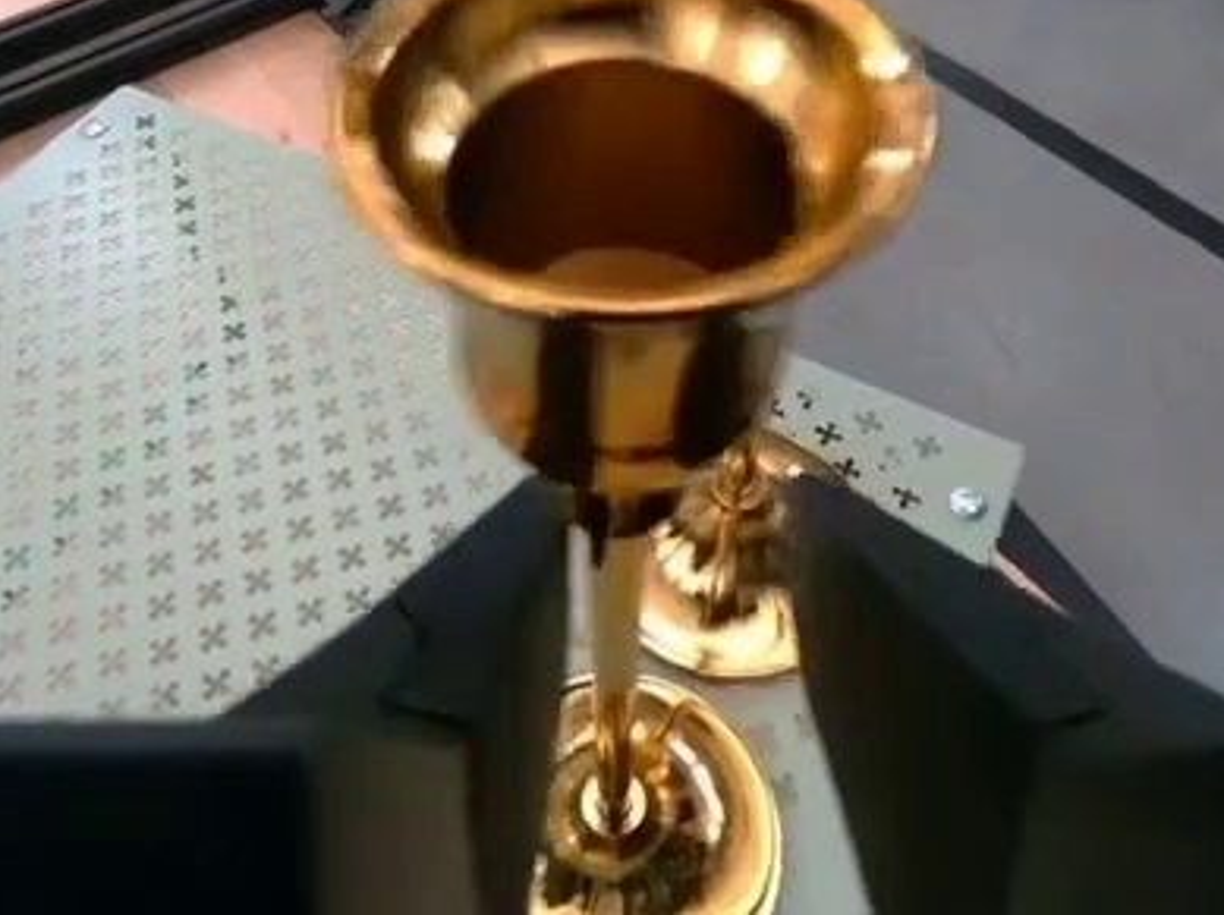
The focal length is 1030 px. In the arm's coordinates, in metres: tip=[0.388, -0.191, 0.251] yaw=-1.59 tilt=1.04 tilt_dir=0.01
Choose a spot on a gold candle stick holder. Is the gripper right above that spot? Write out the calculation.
Gold candle stick holder: at (615, 256)
Where the gripper would land: (671, 811)
Error right in the image: about -0.008 m
Error up in the image: about 0.009 m
Image right, in the arm's axes = (cos(yaw), sin(yaw)) = (cos(-1.59), sin(-1.59)) = (-0.019, -1.000)
Image up, in the arm's axes = (-sin(yaw), cos(yaw)) = (1.000, -0.019)
Move = error right * image right + error up * image up = -0.008 * (-0.019, -1.000) + 0.009 * (1.000, -0.019) = (0.009, 0.008) m
Goal = tip + move = (0.388, -0.191) + (0.009, 0.008) = (0.397, -0.183) m
Length of the move = sqrt(0.009^2 + 0.008^2) = 0.012 m
Lined up (within 0.02 m)? 0.012 < 0.02, so yes
